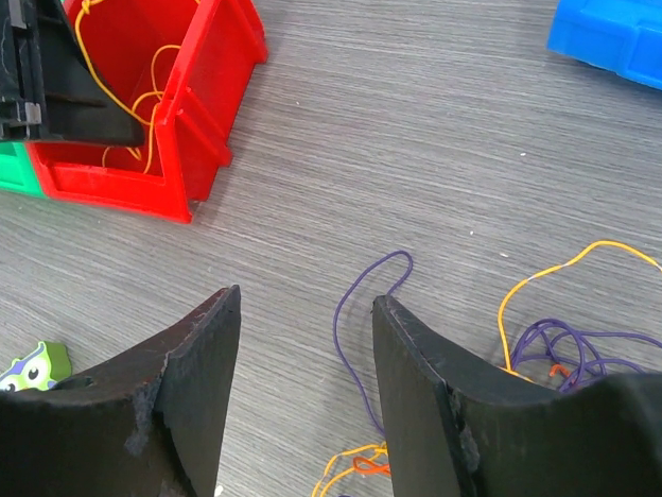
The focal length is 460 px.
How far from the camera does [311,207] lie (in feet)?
0.977

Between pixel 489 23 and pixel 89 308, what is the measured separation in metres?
0.337

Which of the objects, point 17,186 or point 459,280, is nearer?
point 459,280

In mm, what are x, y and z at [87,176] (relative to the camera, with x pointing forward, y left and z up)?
(295, 161, 47)

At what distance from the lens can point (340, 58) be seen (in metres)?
0.333

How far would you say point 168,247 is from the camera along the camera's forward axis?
1.026 feet

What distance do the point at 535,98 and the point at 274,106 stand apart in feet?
0.570

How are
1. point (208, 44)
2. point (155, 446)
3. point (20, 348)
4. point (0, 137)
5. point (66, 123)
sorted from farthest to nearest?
1. point (20, 348)
2. point (208, 44)
3. point (66, 123)
4. point (0, 137)
5. point (155, 446)

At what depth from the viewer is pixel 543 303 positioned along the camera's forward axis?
0.809 feet

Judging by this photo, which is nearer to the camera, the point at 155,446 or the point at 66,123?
the point at 155,446

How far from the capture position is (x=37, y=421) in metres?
0.043

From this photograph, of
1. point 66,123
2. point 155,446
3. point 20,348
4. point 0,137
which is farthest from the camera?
point 20,348

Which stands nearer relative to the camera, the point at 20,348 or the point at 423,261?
the point at 423,261

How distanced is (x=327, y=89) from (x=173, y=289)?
0.175 m

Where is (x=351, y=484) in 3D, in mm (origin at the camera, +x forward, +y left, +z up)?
(238, -10, -123)

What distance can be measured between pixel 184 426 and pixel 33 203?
0.353 meters

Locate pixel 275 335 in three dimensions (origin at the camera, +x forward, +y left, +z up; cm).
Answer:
(27.4, 3.4, -5.2)

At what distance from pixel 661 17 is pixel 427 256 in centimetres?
16.1

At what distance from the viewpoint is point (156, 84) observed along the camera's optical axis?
1.196 ft

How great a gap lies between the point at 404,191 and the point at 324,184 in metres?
0.053

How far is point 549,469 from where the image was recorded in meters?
0.046

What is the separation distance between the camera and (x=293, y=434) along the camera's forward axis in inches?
9.96

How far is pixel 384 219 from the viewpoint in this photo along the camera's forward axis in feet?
0.930
